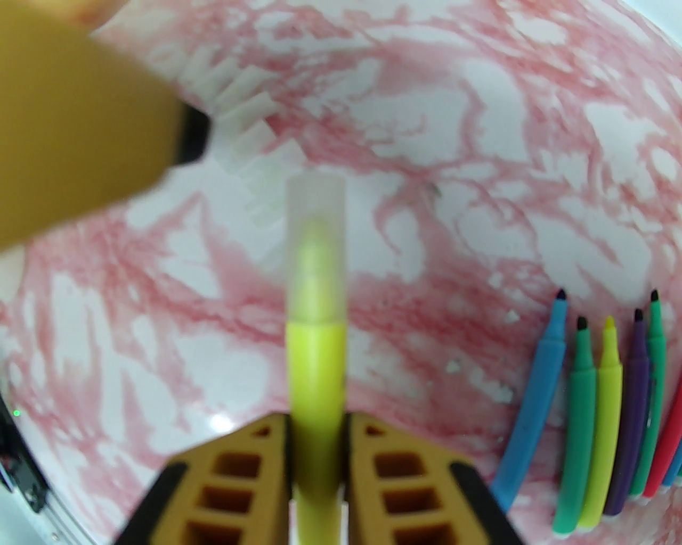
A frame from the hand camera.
The vector from the surface at (221, 245) to the surface at (378, 454) has a length of 149 mm.
In this image, the depth of the surface at (560, 389) is roughly 131 mm.
The distance from the camera to the surface at (472, 392) comes out to 144 mm.
The surface at (378, 454) is at a depth of 69 mm.
The surface at (349, 374) has a depth from the camera of 160 mm.
The distance from the camera to the surface at (221, 245) is 192 mm.
The camera sees the surface at (211, 90) at a depth of 228 mm.
